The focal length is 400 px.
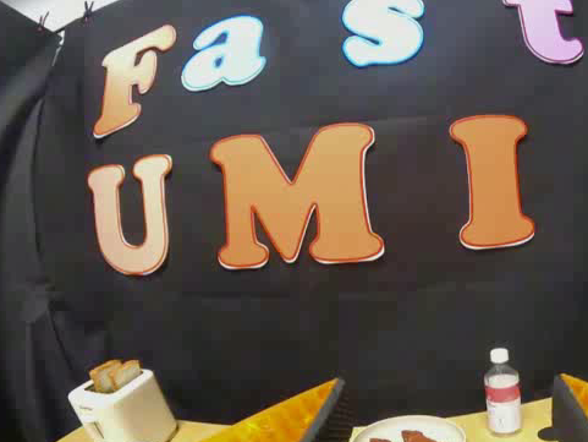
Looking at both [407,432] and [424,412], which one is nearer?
[407,432]

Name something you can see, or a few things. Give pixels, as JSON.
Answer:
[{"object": "white toaster", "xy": [122, 409]}, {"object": "little water bottle", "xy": [503, 391]}]

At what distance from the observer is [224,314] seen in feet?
2.66

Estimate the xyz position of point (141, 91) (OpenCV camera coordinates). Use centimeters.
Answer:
(-40.7, -34.6, 89.7)

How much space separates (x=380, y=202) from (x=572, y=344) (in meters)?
0.51

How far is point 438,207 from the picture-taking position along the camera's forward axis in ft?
2.31

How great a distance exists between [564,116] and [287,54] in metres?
0.60

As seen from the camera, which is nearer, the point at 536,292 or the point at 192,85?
the point at 536,292

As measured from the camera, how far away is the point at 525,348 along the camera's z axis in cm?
64.8

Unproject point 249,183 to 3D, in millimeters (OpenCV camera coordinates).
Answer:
(-91, -84, 799)

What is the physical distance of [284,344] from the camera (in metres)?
0.77

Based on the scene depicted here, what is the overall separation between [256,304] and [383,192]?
0.35 meters

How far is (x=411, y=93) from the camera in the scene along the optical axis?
72.7 cm

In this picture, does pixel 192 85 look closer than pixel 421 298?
No

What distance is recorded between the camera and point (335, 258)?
750 millimetres

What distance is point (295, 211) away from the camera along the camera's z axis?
0.77 metres

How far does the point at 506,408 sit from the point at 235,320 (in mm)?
544

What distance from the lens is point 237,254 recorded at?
80.3 cm
